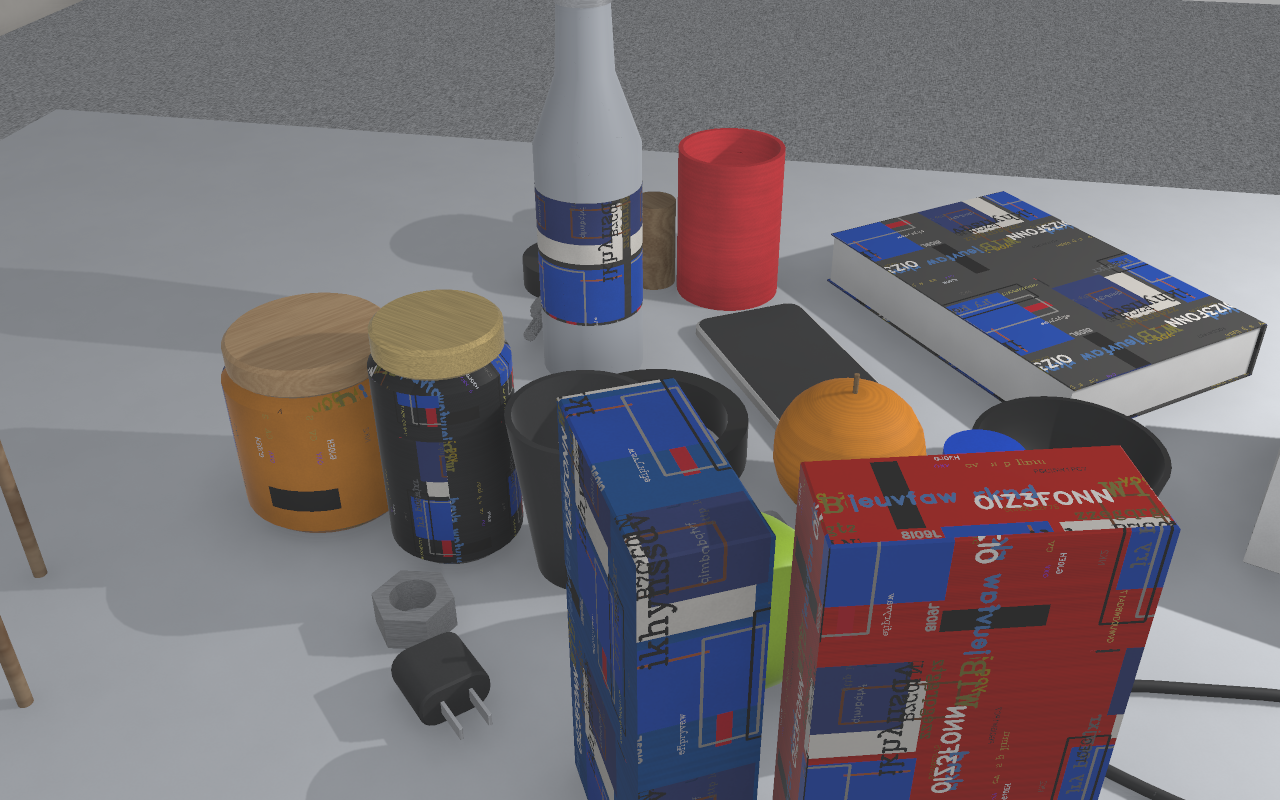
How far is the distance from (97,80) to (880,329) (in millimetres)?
3776

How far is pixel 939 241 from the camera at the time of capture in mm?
786

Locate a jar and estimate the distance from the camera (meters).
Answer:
[445,424], 0.522 meters

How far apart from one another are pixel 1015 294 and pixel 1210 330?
10.9 cm

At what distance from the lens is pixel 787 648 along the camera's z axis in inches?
14.38

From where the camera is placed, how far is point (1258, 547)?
22.13 inches

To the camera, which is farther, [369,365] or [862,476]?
[369,365]

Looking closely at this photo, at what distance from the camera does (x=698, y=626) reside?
0.330 m

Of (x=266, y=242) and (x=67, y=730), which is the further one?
(x=266, y=242)

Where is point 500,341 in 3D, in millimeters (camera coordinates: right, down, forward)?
(-61, -26, 528)

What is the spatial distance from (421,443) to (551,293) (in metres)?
0.181

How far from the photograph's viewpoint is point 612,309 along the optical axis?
2.236ft

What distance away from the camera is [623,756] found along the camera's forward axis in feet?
1.220

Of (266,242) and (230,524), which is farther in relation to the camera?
(266,242)

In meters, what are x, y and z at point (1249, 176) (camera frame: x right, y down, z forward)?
(1.601, -0.587, 3.155)

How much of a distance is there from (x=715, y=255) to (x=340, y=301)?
10.26 inches

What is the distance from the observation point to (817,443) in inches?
22.02

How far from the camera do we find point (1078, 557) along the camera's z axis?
309 millimetres
